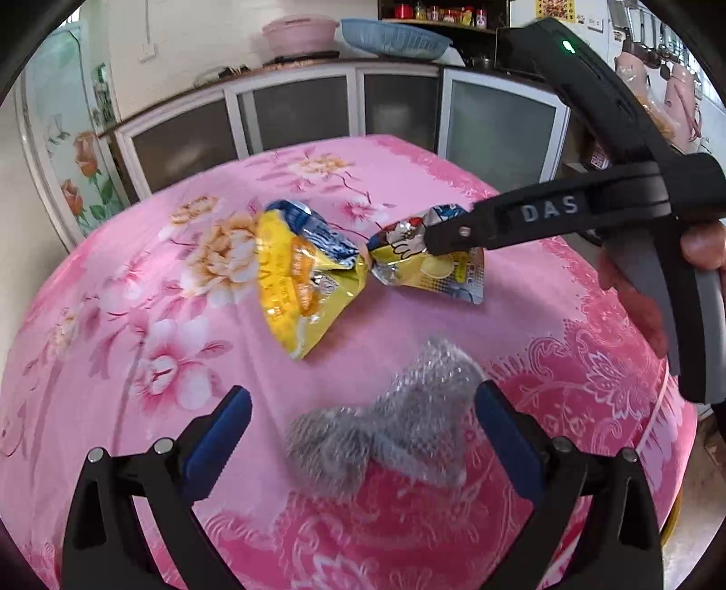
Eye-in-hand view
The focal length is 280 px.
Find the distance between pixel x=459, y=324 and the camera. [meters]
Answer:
0.193m from the camera.
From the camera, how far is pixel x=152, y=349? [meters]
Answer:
The camera is 0.177m from pixel x=152, y=349.
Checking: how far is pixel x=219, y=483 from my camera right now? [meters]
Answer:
It's roughly 0.118m from the lens.
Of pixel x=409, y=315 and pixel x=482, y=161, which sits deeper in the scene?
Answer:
Pixel x=482, y=161, I'd say.
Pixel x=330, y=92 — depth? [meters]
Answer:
Looks like 0.825m.
